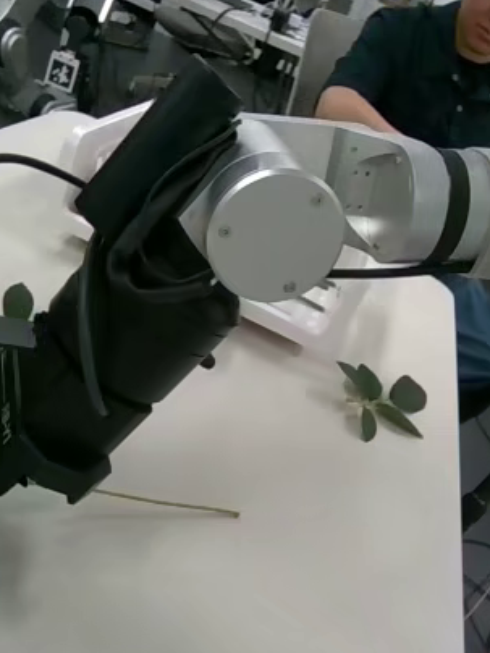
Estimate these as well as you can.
**Question:** Which has more distance from the camera: the spot at column 405, row 99 or the spot at column 275, row 262?
**Answer:** spot at column 405, row 99

**Question:** Which has more distance from the camera: the spot at column 136, row 594 or the spot at column 202, row 324?
**Answer:** spot at column 136, row 594

**Question:** the depth at the spot at column 63, row 408 in mm? Just the number.
**Answer:** 340

**Question:** Give me the range from the camera to the spot at column 382, row 223. Use mm. Just the number.
**Answer:** 340

**Question:** distance the spot at column 68, row 492 and the spot at column 275, row 262
Use mm. Just the number.
**Answer:** 190

